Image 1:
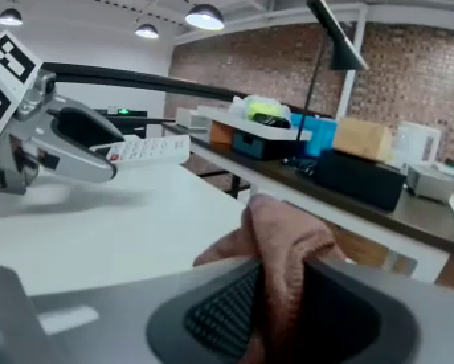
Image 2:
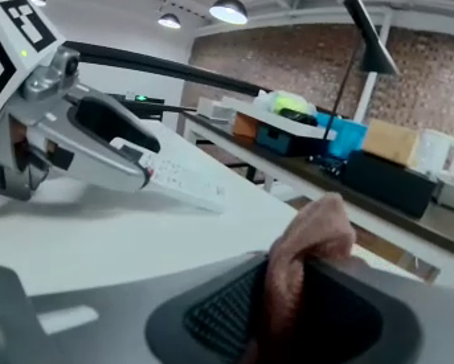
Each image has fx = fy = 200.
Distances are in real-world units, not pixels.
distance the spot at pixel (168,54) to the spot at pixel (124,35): 1.34m
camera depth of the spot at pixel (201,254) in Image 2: 0.17m
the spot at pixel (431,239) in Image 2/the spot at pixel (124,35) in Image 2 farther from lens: The spot at pixel (124,35) in Image 2
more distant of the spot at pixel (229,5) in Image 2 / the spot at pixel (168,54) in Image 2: The spot at pixel (168,54) in Image 2
